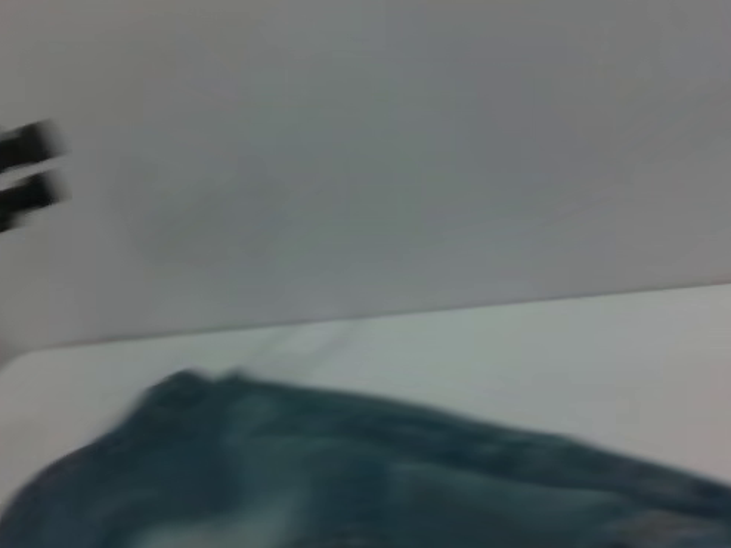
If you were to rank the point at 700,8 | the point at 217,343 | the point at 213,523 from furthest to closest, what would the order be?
1. the point at 217,343
2. the point at 213,523
3. the point at 700,8

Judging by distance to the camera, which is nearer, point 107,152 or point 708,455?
point 708,455

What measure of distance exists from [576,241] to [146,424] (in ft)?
0.998

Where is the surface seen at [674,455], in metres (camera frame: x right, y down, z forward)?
(0.118, 0.069, 0.350)

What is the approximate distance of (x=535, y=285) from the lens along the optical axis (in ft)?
1.573

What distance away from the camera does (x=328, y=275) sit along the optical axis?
56.1 centimetres

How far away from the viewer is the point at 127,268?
0.673 m

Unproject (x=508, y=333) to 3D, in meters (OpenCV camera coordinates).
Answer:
(0.075, 0.031, 0.475)

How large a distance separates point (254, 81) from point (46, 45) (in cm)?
15.1

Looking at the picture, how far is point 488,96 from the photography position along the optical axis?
411 mm

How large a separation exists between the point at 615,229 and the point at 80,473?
0.363 metres

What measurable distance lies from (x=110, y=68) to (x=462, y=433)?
296mm

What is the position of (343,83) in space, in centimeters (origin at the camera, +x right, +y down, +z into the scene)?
(-1.1, -9.6, 44.5)

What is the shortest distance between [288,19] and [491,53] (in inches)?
4.14

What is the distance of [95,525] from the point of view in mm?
522

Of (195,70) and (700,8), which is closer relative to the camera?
(700,8)

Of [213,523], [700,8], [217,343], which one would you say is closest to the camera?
[700,8]

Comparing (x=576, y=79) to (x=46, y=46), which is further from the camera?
(x=46, y=46)

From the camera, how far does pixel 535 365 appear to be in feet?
1.443

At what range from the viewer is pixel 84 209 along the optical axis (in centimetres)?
64.3

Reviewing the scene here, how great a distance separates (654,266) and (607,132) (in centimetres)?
7.8

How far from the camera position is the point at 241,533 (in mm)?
448

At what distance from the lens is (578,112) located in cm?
39.5
